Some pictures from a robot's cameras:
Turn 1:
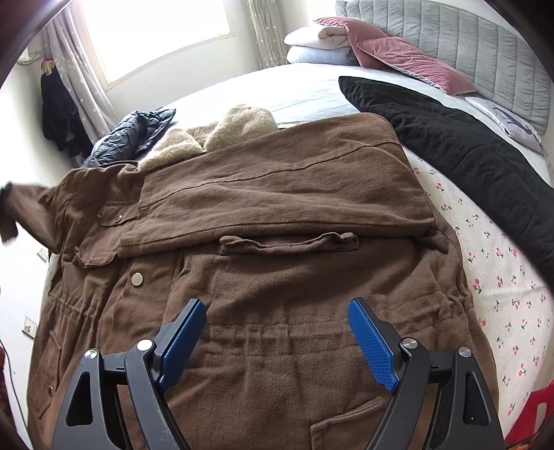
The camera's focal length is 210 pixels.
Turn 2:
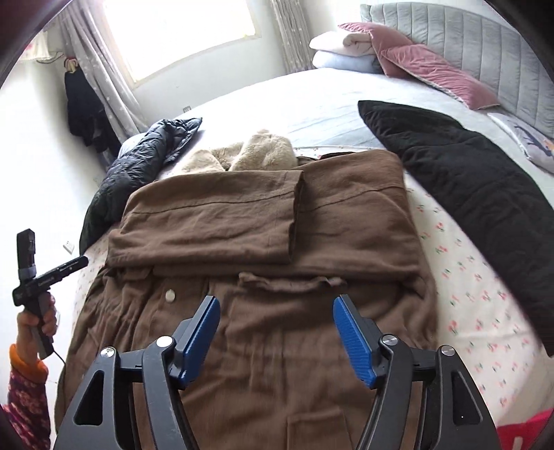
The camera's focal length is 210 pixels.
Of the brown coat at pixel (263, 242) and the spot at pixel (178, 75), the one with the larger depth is the spot at pixel (178, 75).
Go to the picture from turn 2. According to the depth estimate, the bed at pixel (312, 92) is 778 millimetres from the camera.
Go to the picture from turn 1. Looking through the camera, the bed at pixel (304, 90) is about 613 millimetres away.
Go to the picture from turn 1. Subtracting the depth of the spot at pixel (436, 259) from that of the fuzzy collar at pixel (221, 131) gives 173 millimetres.
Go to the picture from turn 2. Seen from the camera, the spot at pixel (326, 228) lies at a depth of 287 millimetres.
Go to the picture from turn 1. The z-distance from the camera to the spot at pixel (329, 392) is 112 millimetres.
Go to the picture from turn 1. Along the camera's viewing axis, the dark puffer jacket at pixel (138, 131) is 545 millimetres out.
